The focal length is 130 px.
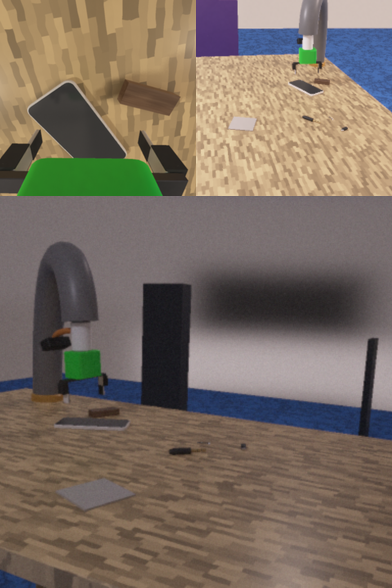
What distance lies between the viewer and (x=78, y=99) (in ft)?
0.544

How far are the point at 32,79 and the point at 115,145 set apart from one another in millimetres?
152

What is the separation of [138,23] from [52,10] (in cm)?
9.3

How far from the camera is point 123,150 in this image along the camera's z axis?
208 millimetres

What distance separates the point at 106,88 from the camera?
0.173 m

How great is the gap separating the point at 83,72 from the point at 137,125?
0.114m

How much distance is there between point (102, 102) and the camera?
18.0cm

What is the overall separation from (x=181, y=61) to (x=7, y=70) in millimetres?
214

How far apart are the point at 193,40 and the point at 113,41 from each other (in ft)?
0.307

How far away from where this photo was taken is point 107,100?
180 mm

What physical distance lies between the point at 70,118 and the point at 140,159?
5.75 inches

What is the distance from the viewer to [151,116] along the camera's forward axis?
198 mm

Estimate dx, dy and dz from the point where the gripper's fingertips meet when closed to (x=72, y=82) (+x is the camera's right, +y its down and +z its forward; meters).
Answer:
(-0.023, -0.057, 0.026)

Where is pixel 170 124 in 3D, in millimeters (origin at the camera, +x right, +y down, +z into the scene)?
(110, 41, 208)

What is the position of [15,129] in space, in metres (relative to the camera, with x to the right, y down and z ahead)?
(-0.121, 0.046, 0.183)

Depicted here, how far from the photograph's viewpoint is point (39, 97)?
16.8cm

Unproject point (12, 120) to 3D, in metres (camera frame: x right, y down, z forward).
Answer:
(-0.122, 0.032, 0.176)

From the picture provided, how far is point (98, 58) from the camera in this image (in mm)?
156

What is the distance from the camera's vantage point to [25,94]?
16.4 centimetres
